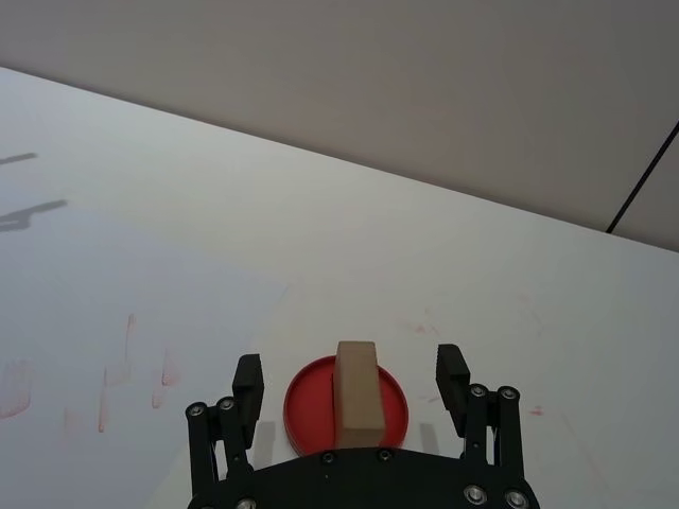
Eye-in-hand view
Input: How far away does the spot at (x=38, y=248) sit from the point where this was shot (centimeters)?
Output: 30.2
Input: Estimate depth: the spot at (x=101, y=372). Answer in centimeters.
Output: 23.6
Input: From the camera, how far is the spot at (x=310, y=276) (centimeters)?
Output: 31.7
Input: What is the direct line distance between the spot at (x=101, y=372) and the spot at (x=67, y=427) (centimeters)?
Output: 3.4
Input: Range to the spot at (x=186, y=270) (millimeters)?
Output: 303
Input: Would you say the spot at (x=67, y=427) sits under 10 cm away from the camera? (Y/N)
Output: N.
